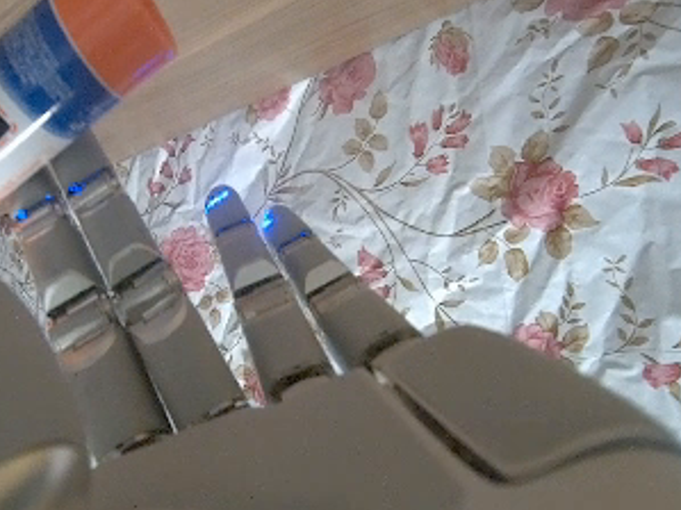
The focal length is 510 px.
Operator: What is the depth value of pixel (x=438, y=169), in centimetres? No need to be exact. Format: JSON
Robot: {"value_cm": 52}
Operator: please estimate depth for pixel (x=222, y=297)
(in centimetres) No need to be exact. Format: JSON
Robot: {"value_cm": 61}
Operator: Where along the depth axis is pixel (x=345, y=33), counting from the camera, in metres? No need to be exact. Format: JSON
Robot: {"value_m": 0.48}
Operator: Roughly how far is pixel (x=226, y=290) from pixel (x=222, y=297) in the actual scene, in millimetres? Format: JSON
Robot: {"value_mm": 10}
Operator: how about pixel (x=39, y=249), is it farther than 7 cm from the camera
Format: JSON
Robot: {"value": true}
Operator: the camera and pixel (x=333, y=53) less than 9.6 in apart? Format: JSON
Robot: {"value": false}
